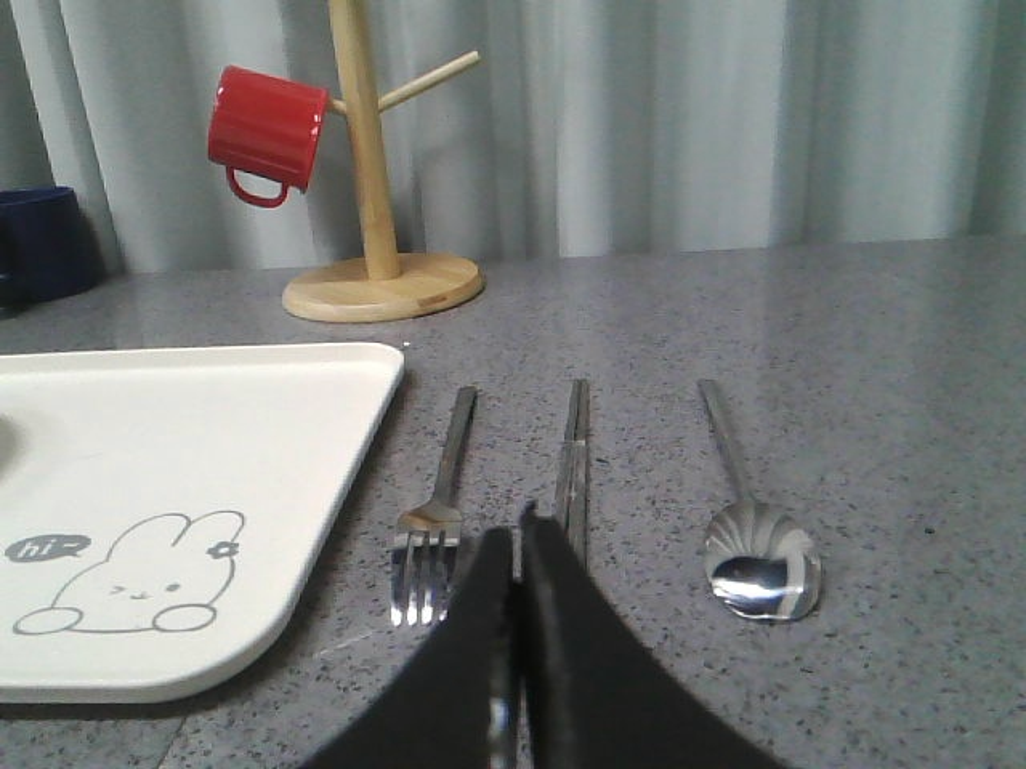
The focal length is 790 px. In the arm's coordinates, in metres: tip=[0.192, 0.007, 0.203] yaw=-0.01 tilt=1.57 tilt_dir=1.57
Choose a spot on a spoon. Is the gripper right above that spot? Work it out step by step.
Spoon: at (754, 553)
Spot straight below the gripper: below the picture
Offset right in the picture ≈ 0.070 m
Offset up in the picture ≈ 0.131 m
Picture right, in the arm's axes = (cos(yaw), sin(yaw)) = (cos(-0.01), sin(-0.01)) = (1.000, -0.010)
Picture up, in the arm's axes = (-sin(yaw), cos(yaw)) = (0.010, 1.000)
Move = offset right × picture right + offset up × picture up = 0.070 × (1.000, -0.010) + 0.131 × (0.010, 1.000) = (0.071, 0.130) m
New position = tip + move = (0.192, 0.007) + (0.071, 0.130) = (0.263, 0.137) m
Distance to move = √(0.071² + 0.130²) = 0.148 m
Lined up (within 0.02 m)? 0.148 ≥ 0.02, so no
